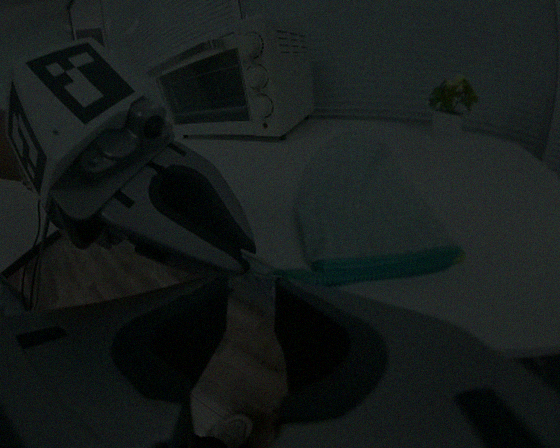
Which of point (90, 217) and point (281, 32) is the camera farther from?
point (281, 32)
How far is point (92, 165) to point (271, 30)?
38.9 cm
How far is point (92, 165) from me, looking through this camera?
6.9 cm
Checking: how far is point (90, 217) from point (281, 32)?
45.4 cm
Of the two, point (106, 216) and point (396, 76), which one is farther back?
point (396, 76)
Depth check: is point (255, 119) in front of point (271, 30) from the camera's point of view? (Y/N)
N
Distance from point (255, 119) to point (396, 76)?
44.4 cm
